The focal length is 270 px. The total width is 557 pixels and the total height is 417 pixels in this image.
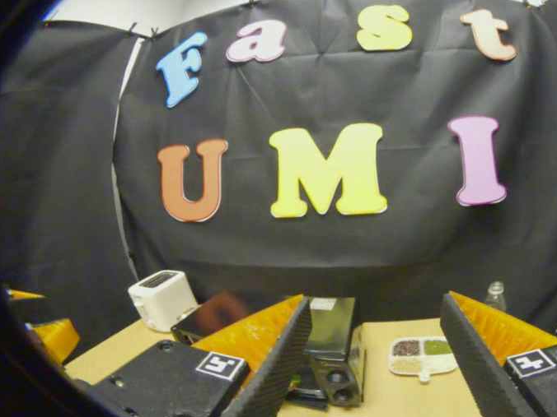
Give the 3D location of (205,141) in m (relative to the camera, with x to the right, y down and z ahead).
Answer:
(-0.263, -0.245, 0.856)

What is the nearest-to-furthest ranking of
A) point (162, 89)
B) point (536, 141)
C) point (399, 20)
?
1. point (536, 141)
2. point (399, 20)
3. point (162, 89)

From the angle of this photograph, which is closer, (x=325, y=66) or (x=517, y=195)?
(x=517, y=195)

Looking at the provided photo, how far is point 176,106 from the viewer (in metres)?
0.900

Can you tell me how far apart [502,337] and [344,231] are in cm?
65.6

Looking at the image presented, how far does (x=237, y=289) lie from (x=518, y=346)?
854 mm

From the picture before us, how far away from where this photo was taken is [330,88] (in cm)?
71.0

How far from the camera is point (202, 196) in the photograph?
2.855 ft

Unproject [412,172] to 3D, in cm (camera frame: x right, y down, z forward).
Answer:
(35.6, -11.2, 63.7)

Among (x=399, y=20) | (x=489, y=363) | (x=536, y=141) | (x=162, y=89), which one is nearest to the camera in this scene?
(x=489, y=363)

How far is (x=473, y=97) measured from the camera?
549 mm

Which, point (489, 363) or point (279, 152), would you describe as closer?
point (489, 363)

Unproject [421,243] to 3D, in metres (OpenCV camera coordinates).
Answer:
(0.383, 0.114, 0.637)

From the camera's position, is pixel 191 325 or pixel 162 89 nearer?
pixel 191 325

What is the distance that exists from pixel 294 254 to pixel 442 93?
699mm

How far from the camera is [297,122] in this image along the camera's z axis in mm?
752

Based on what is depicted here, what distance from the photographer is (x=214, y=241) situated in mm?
857

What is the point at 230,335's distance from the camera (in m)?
0.108

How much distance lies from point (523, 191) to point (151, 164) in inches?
50.44

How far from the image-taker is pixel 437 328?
571mm

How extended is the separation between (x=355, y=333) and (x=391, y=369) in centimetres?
18.2

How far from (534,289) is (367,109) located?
2.833ft

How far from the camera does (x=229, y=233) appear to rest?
83.8 centimetres
